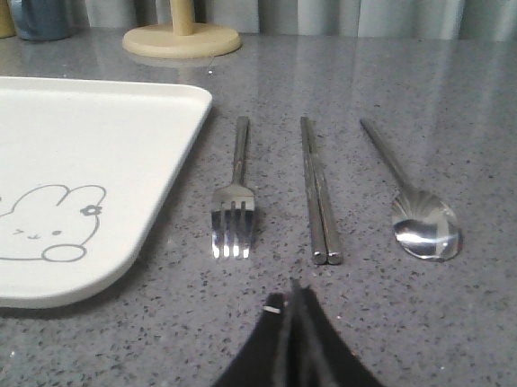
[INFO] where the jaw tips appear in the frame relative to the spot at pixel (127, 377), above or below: above
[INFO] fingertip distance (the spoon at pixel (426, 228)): 15.1 centimetres
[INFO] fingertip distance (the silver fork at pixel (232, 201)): 13.5 centimetres
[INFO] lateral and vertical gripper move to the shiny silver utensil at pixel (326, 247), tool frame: 1.8 centimetres to the right, then 2.9 centimetres down
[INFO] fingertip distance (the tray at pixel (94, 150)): 24.9 centimetres
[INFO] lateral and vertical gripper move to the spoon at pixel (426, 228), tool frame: 7.4 centimetres to the right, then 2.8 centimetres down
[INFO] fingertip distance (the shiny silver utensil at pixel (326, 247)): 11.3 centimetres
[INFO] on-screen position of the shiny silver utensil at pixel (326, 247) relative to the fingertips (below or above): above
